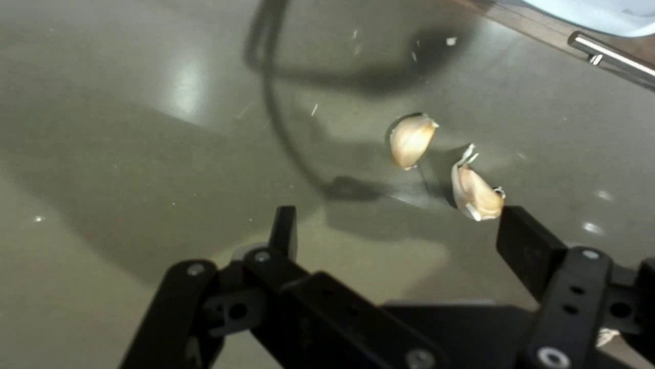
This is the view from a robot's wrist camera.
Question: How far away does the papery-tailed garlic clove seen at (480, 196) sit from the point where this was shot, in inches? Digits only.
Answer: 8.1

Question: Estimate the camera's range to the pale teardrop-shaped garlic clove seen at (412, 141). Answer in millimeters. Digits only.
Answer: 194

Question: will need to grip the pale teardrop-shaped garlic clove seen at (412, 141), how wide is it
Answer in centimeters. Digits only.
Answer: 2.8

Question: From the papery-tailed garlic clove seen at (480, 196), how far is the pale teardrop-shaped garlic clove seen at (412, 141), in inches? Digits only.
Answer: 2.0

